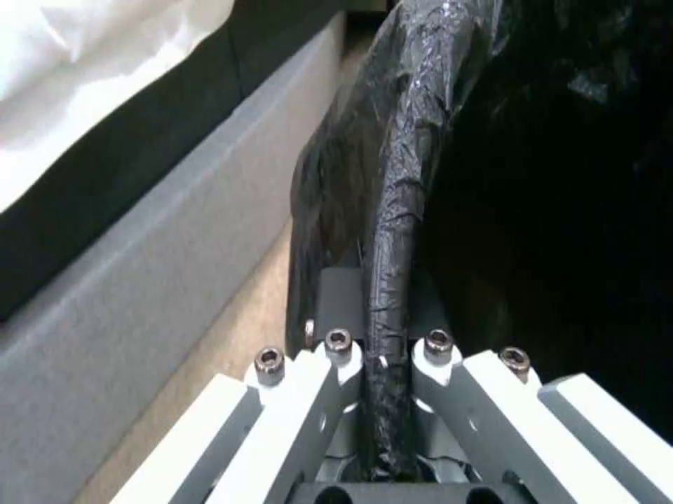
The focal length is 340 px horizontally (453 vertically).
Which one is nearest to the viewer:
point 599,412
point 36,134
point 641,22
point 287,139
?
point 599,412

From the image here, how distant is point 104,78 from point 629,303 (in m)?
0.39

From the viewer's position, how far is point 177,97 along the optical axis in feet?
1.30

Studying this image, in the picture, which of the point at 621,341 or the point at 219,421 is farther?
the point at 621,341

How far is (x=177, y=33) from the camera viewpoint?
0.34 meters

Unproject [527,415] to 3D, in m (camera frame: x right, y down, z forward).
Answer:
(0.038, 0.024, 0.068)

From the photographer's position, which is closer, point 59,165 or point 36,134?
point 36,134

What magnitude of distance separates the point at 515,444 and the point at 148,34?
35.9cm

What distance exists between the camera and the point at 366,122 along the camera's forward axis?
12.9cm

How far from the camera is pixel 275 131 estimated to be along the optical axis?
0.56m

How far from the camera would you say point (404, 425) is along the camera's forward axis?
0.09 metres

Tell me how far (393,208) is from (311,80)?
647 millimetres

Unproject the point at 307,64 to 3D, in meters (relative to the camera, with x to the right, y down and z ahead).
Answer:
(-0.058, -0.274, 0.659)

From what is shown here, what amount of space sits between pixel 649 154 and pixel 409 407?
17.0 cm

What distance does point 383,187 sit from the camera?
0.10 meters

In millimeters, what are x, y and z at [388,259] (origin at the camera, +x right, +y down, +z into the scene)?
(14, 1, 96)

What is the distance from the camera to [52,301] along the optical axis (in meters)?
0.30

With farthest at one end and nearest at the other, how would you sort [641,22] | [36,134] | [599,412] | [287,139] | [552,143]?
1. [287,139]
2. [36,134]
3. [552,143]
4. [641,22]
5. [599,412]

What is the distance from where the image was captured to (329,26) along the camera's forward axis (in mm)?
773

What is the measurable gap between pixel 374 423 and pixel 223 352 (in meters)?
0.43

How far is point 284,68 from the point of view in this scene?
0.61m

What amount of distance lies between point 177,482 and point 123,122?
355 mm

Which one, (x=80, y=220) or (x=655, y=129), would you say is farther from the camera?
(x=80, y=220)
